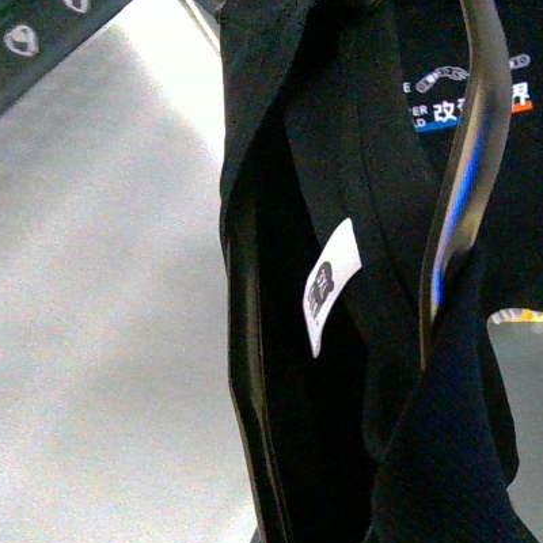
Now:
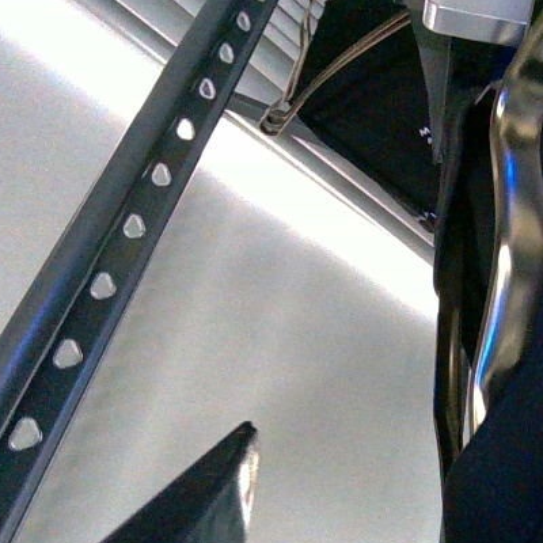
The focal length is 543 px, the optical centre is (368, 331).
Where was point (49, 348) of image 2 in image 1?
out of view
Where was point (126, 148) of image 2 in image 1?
out of view
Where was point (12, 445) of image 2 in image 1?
out of view
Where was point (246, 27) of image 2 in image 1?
out of view
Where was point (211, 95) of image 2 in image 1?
out of view
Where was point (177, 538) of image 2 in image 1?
on the gripper
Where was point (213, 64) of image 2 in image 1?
out of view
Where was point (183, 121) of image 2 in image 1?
out of view
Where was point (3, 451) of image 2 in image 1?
out of view
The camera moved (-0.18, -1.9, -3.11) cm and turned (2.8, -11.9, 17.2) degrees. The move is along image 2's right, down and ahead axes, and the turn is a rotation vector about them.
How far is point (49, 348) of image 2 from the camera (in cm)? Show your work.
Same point in image 1: out of view, so can't triangulate
Depth: about 33.9 cm
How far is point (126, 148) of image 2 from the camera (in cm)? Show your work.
Same point in image 1: out of view, so can't triangulate
Depth: about 39.8 cm
